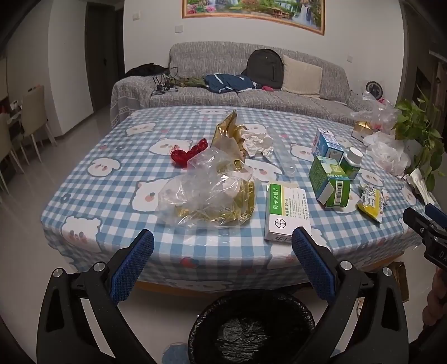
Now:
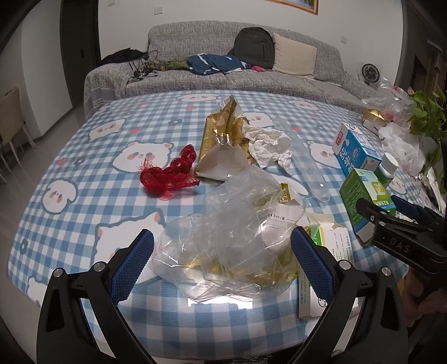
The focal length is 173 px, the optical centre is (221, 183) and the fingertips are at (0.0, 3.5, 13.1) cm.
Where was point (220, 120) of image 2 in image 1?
[223, 123]
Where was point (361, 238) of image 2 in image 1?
[321, 202]
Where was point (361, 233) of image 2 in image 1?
[321, 198]
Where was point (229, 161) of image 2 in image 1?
[226, 147]
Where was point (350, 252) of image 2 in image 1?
[305, 203]
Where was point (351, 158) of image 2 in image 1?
[321, 153]
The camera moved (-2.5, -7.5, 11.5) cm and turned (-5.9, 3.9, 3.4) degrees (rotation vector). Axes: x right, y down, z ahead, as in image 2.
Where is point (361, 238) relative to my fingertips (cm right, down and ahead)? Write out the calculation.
Same point in image 1: (321, 202)
Lens distortion: too large to triangulate
Estimated depth ≈ 15.8 cm
Right of the camera ≈ 17.8 cm
Down from the camera ≈ 6.9 cm
Offset = (right, down, depth) − fingertips = (17.8, 6.9, 15.8) − (0.0, 3.5, 13.1) = (17.8, 3.4, 2.7) cm
Between the fingers? no
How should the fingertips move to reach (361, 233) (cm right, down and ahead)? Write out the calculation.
Same point in image 1: (321, 198)
Lens distortion: too large to triangulate
Estimated depth ≈ 15.8 cm
Right of the camera ≈ 17.7 cm
Down from the camera ≈ 6.2 cm
Offset = (right, down, depth) − fingertips = (17.7, 6.2, 15.8) − (0.0, 3.5, 13.1) = (17.7, 2.7, 2.7) cm
Between the fingers? no
